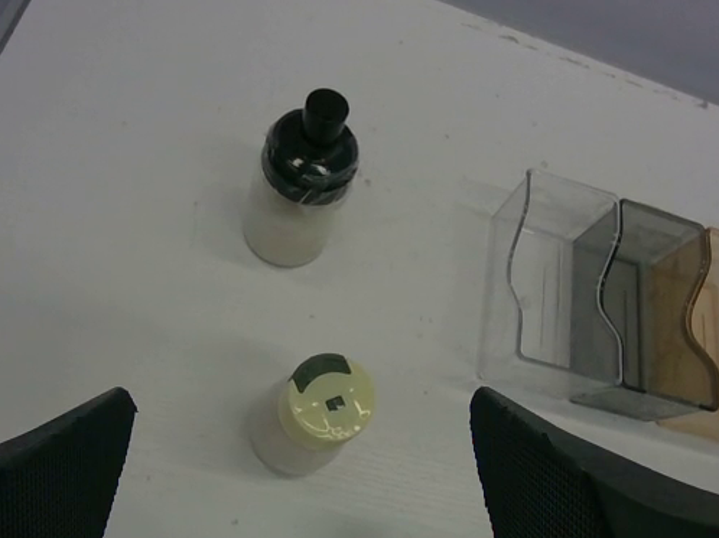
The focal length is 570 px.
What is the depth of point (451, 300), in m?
0.451
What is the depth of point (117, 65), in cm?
45.3
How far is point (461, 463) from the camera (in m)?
0.408
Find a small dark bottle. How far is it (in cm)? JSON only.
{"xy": [302, 185], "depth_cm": 32.6}
